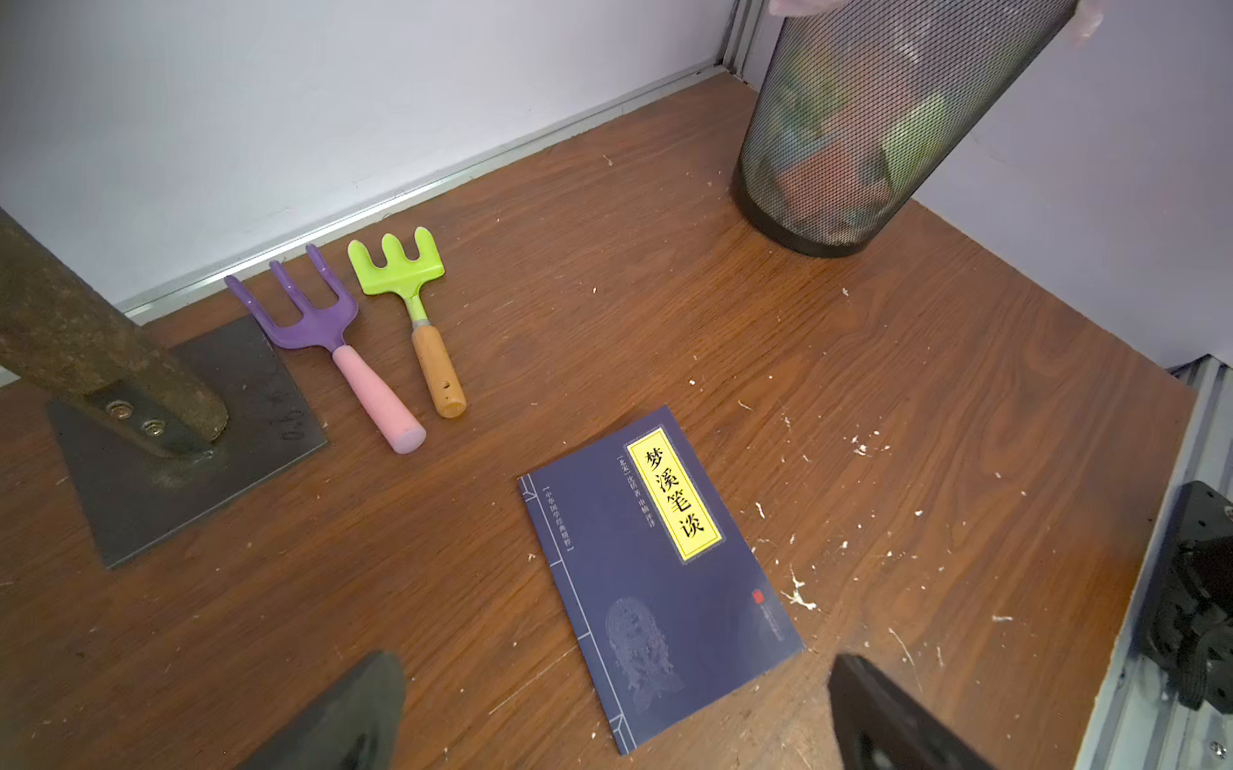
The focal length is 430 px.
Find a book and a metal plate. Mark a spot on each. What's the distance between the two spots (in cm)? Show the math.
Book: pixel (660, 581), depth ≈ 30.9 cm
Metal plate: pixel (187, 433), depth ≈ 29.4 cm
Gap across the image ≈ 33.9 cm
Depth gap = 30.9 − 29.4 = 1.5 cm
Straight-line distance = √(gap across the image² + depth gap²) = √(33.9² + 1.5²) = 33.9 cm
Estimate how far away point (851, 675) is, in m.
0.084
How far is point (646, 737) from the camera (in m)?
0.271
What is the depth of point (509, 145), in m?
0.514
